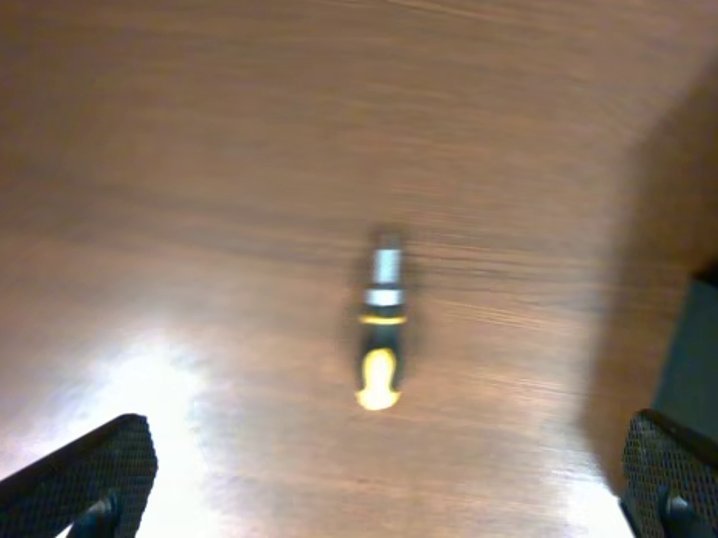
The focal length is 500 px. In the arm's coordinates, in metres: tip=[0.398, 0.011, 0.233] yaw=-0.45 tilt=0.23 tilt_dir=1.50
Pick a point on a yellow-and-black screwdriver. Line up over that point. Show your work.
Yellow-and-black screwdriver: pixel (382, 319)
Going straight down, the gripper lands at: (424, 224)
Gap right in the picture ≈ -0.025 m
Gap up in the picture ≈ -0.059 m
Picture right, in the arm's axes = (cos(yaw), sin(yaw)) = (cos(-0.45), sin(-0.45)) = (0.900, -0.435)
Picture up, in the arm's axes = (-sin(yaw), cos(yaw)) = (0.435, 0.900)
Move = gap right · picture right + gap up · picture up = -0.025 · (0.900, -0.435) + (-0.059) · (0.435, 0.900) = (-0.048, -0.042) m
Target = tip + move = (0.398, 0.011) + (-0.048, -0.042) = (0.350, -0.031) m
Length of the move = √((-0.048)² + (-0.042)²) = 0.064 m
Lined up to begin with (within 0.02 m)? 0.064 ≥ 0.02, so no
